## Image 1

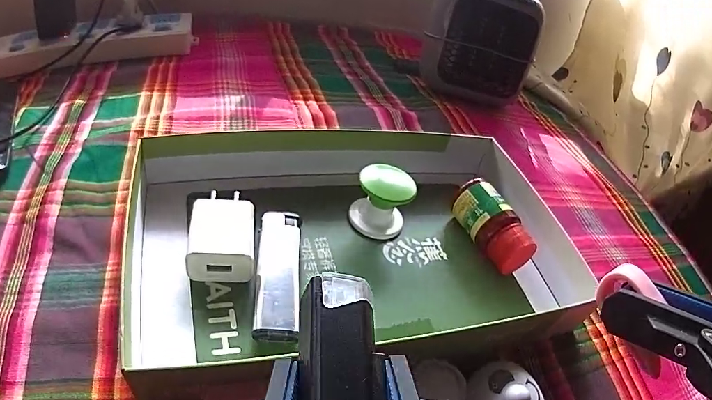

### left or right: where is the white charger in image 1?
Left.

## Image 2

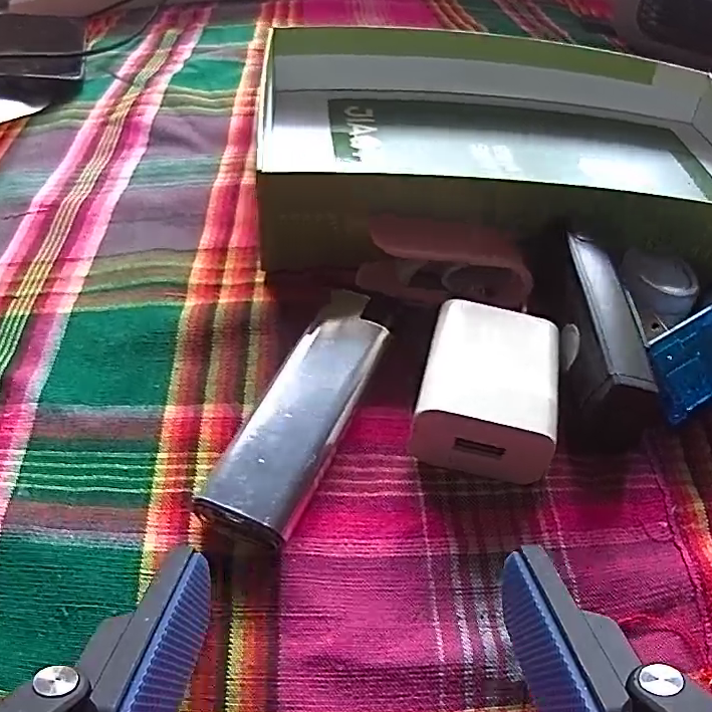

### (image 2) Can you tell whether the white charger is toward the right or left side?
Right.

